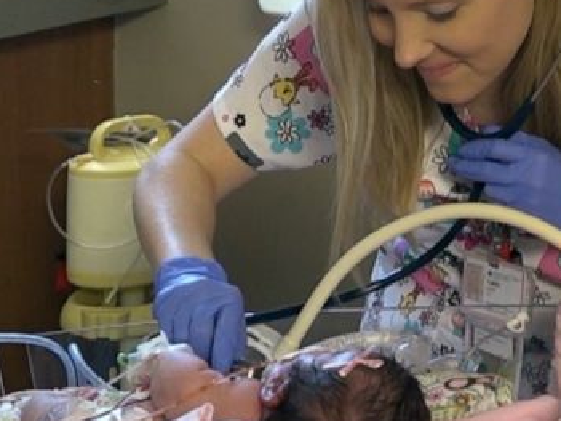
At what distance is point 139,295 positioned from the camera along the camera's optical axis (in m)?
2.79

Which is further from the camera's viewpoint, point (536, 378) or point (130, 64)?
point (130, 64)

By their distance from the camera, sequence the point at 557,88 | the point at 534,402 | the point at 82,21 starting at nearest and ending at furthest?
the point at 534,402
the point at 557,88
the point at 82,21

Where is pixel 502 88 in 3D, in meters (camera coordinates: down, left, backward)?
(-0.12, -0.21, -1.75)

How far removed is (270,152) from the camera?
192cm

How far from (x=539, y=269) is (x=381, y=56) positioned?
0.25 m

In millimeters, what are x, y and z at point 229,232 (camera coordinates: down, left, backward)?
(38, 87, -3125)

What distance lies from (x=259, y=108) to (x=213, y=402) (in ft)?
1.67

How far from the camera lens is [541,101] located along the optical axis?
5.68 feet

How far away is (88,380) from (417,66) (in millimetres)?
402

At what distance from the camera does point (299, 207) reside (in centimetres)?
307

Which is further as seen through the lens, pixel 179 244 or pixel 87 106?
pixel 87 106

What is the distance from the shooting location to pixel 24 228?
9.80 ft

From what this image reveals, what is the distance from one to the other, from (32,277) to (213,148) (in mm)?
1181

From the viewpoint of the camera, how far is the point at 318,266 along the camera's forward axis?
3084mm

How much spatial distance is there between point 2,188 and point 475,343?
1.46m

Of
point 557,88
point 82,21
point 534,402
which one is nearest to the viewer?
point 534,402

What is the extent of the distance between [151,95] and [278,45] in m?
1.32

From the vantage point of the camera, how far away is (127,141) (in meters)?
2.85

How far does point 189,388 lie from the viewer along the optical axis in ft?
4.79

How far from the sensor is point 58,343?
1.60m

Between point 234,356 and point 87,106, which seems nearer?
point 234,356

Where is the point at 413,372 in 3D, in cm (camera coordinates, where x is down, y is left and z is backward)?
(14, -11, -155)
